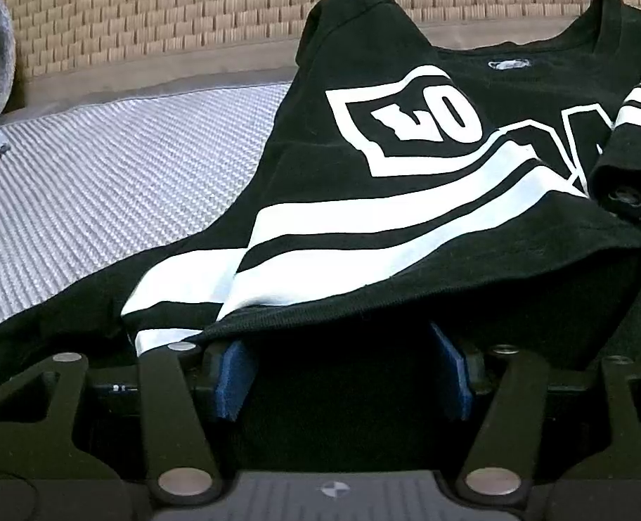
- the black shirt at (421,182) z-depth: 17.8 cm
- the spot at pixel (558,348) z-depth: 12.1 cm
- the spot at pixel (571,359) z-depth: 11.8 cm
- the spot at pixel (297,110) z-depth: 21.9 cm
